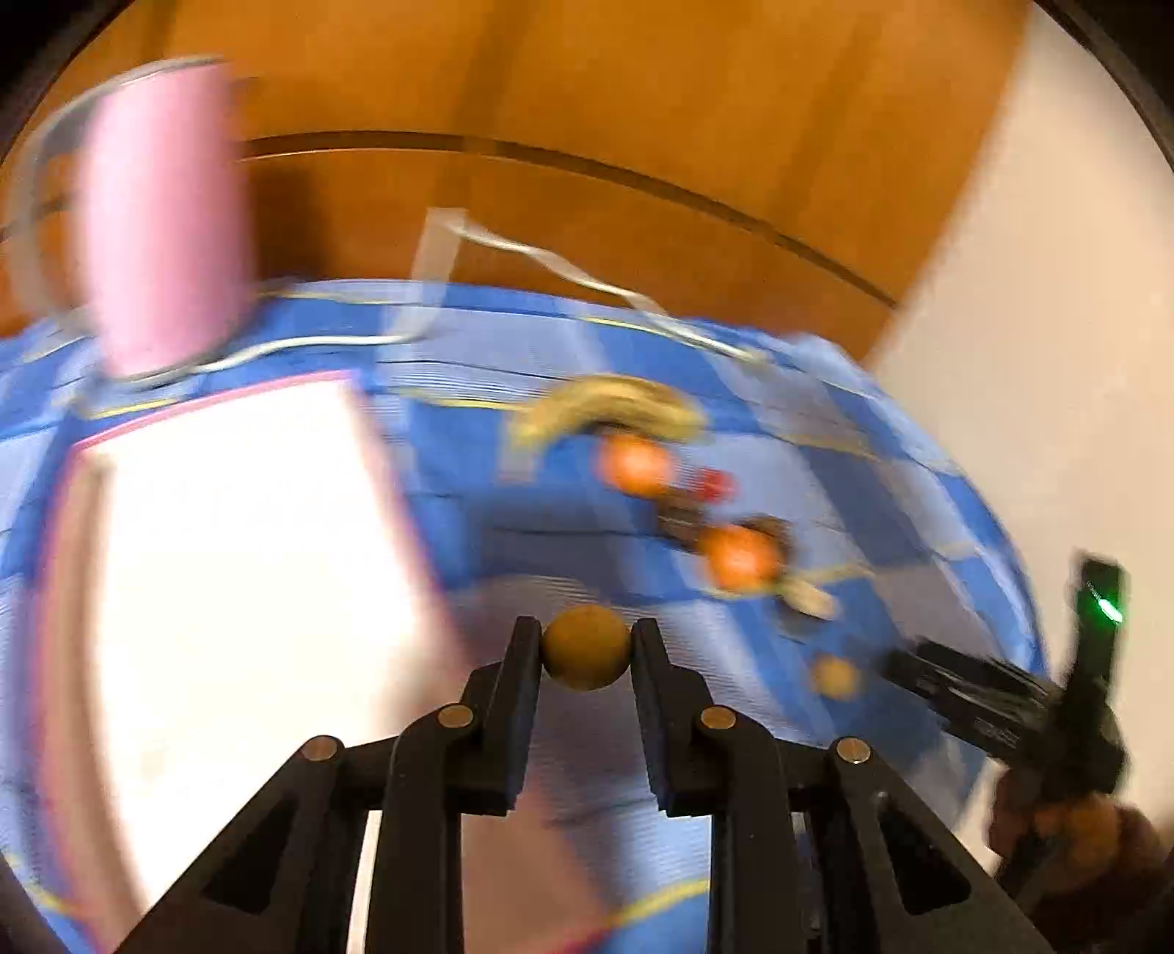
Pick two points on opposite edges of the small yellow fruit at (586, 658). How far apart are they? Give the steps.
Real size ≈ 2.2 cm
Endpoints: (585, 604), (588, 691)
Size in pixels = sqrt((588 - 585)^2 + (691 - 604)^2) = 87 px
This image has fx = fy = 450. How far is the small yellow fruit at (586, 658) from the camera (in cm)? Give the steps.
Distance from the camera = focal length * real size / size in pixels = 450 * 2.2 / 87 = 11.4 cm
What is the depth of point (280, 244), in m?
0.324
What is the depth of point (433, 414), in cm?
27.2
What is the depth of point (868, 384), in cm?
62.6
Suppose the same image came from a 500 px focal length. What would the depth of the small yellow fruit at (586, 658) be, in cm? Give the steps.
Distance from the camera = focal length * real size / size in pixels = 500 * 2.2 / 87 = 12.6 cm
